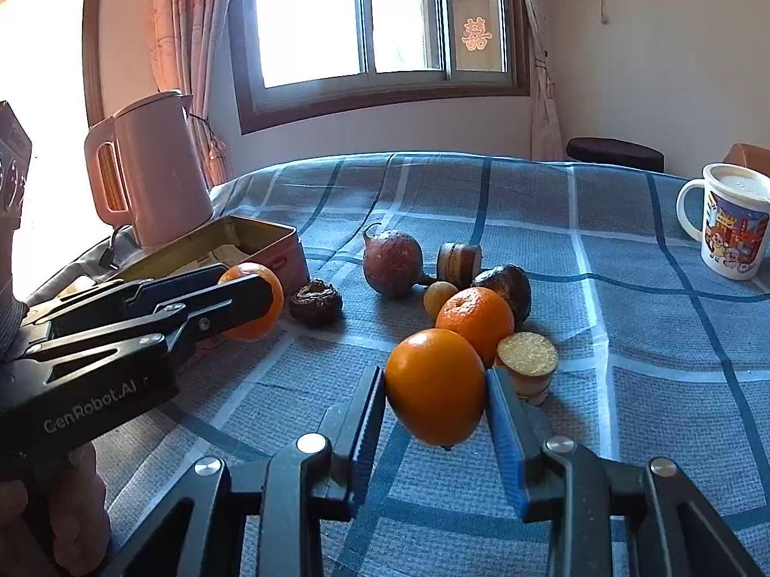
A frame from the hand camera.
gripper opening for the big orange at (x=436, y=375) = 3 cm
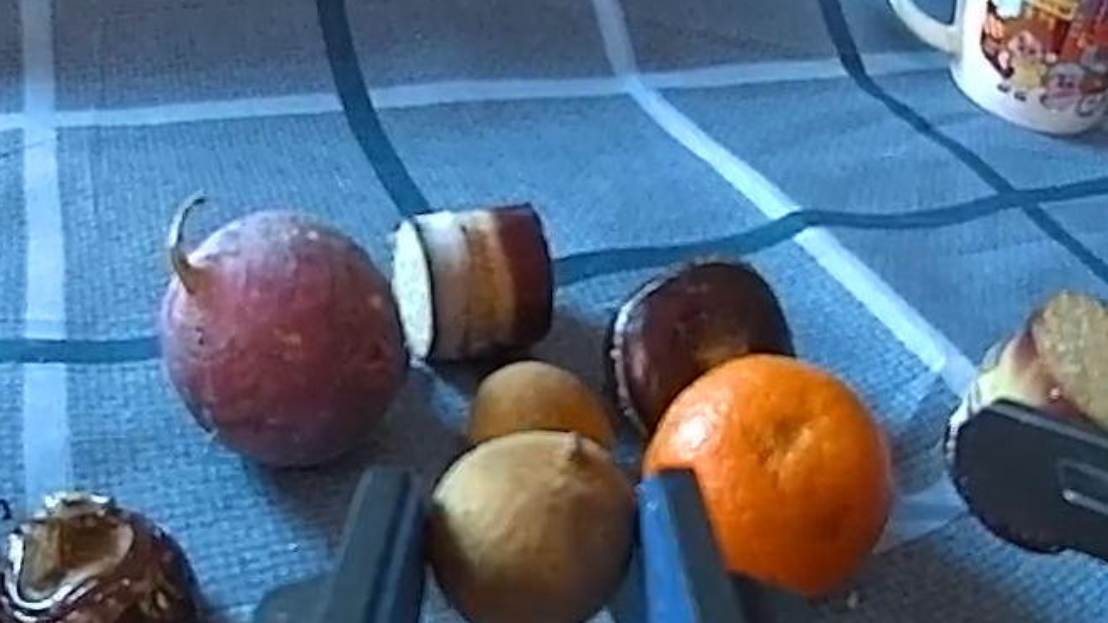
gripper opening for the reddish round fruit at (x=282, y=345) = 5 cm
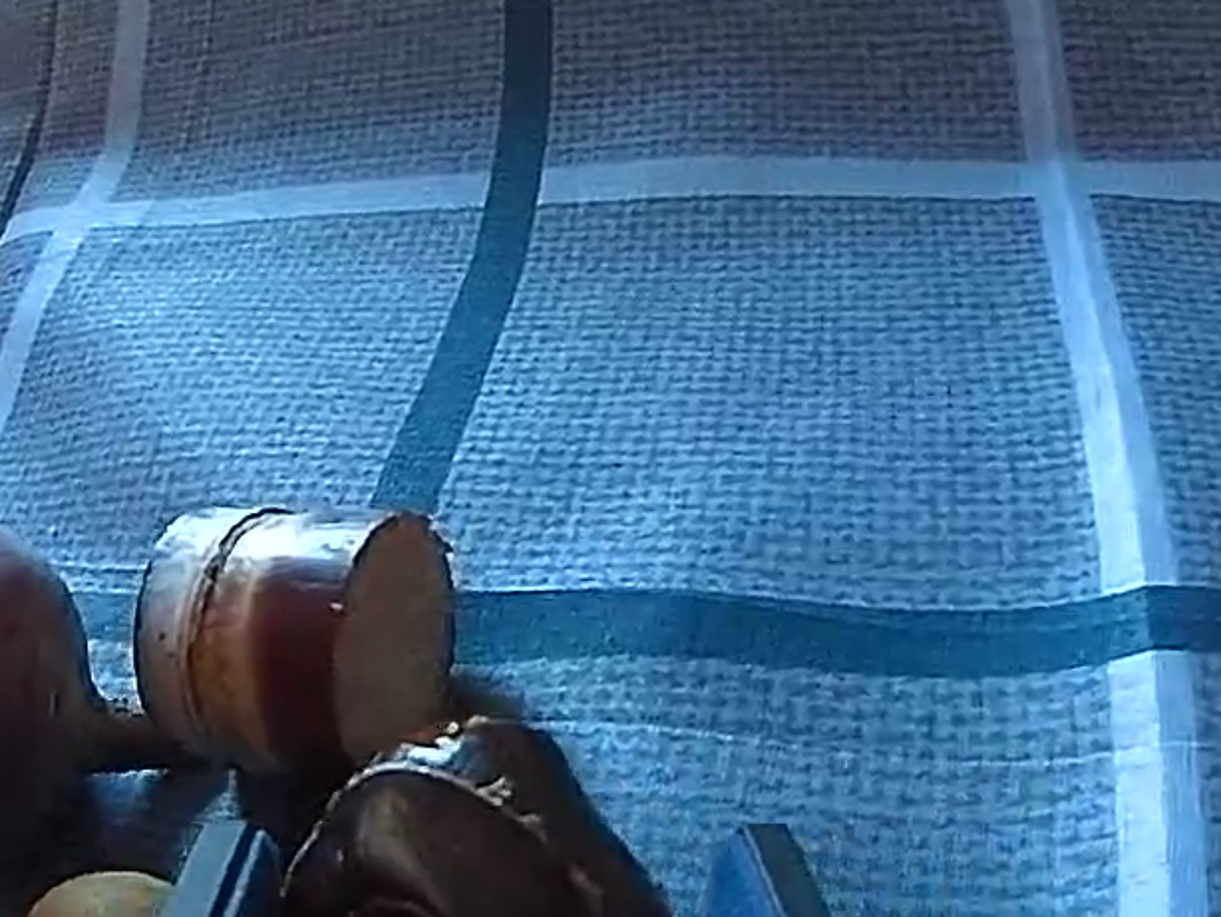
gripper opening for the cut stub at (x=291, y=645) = 4 cm
